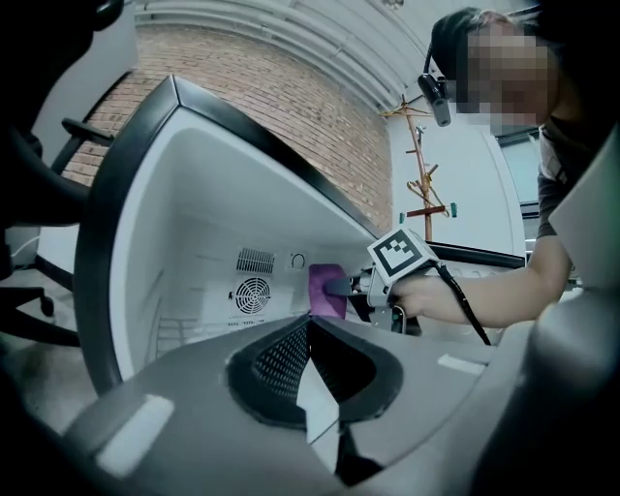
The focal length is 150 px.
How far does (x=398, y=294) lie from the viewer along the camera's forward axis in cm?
17.9

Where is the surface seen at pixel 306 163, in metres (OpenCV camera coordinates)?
(-0.003, -0.073, 0.117)

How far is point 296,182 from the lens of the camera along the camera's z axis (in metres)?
0.114

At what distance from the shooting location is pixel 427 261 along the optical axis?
0.165 m

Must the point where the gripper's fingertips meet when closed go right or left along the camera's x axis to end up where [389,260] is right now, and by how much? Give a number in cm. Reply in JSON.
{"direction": "right", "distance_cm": 9.9}

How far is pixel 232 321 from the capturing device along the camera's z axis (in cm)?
25.8

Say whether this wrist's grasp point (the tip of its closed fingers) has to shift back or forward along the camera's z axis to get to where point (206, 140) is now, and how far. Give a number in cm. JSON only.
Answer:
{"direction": "back", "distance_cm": 4.4}

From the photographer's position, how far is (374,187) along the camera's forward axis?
4.115ft

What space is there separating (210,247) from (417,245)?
13.07 inches

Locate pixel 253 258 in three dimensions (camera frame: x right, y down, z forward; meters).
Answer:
(-0.123, 0.025, 0.305)

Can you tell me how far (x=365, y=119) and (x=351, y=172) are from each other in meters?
0.908

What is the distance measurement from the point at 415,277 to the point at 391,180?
66.53 inches

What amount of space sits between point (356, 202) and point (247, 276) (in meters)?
1.044

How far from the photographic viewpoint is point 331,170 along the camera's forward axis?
0.993 m

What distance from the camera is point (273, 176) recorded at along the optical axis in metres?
0.105

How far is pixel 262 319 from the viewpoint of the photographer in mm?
305

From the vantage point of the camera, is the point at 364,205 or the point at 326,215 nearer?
the point at 326,215

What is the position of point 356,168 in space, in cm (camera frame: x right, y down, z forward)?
(39.3, -67.5, 113.2)

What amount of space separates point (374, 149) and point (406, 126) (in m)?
0.716

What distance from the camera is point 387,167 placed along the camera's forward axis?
1409mm

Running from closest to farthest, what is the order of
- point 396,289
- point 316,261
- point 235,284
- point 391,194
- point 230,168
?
point 230,168 < point 396,289 < point 235,284 < point 316,261 < point 391,194

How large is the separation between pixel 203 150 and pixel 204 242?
8.30 inches

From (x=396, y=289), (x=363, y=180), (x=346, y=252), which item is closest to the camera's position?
(x=396, y=289)

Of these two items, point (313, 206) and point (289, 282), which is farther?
point (289, 282)

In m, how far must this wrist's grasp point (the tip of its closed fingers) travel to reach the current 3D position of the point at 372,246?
0.136

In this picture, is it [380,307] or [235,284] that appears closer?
[380,307]

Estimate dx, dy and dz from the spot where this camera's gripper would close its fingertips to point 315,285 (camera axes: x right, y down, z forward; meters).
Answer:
(0.003, 0.026, 0.186)
